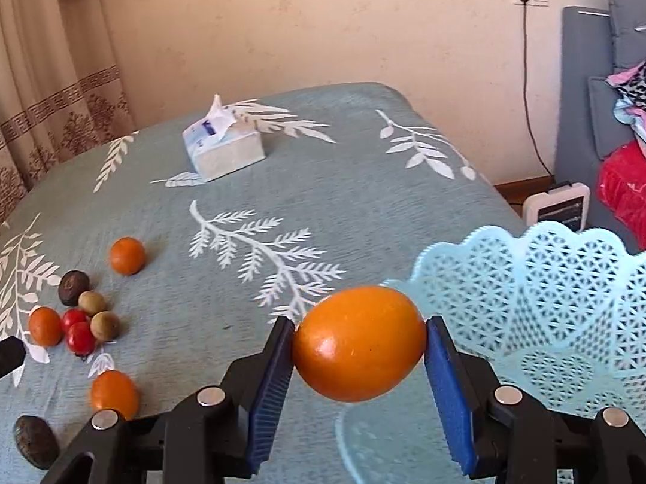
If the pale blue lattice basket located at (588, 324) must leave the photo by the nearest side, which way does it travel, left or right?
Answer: Right
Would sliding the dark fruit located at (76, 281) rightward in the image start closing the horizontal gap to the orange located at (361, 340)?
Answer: Yes
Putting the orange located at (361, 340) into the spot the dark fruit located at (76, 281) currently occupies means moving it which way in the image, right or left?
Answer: Left
